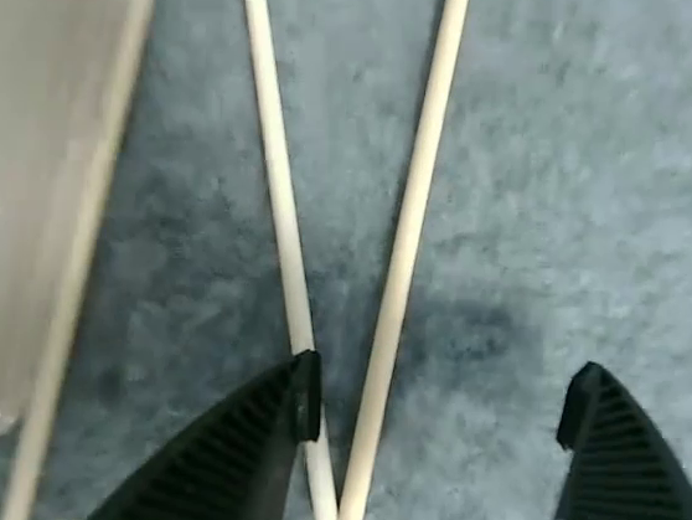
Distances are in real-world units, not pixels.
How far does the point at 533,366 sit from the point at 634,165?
0.06 m

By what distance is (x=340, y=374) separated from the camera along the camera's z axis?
14.0 centimetres

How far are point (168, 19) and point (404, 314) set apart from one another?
9.9cm

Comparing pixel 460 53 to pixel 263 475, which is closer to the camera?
pixel 263 475

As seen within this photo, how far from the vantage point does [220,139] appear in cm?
14.6

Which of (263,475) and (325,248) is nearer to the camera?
(263,475)

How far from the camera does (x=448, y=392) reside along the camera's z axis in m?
0.14

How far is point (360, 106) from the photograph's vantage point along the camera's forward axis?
0.14m

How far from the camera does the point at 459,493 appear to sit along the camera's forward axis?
136 millimetres

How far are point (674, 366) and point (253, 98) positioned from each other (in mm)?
125

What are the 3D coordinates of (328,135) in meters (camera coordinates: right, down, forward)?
(-0.005, -0.032, 0.145)

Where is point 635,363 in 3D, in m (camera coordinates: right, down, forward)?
(0.071, 0.025, 0.136)

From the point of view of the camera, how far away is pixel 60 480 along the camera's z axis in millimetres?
141

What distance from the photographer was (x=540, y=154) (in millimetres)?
142

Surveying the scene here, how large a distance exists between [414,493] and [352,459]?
0.02m

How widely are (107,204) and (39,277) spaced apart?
0.02 meters

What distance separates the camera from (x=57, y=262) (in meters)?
0.14

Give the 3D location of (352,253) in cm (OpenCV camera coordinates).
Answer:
(0.2, -0.2, 14.2)

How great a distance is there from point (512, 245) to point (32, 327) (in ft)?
0.40

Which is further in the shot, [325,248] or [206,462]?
[325,248]

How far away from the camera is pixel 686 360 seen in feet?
0.45
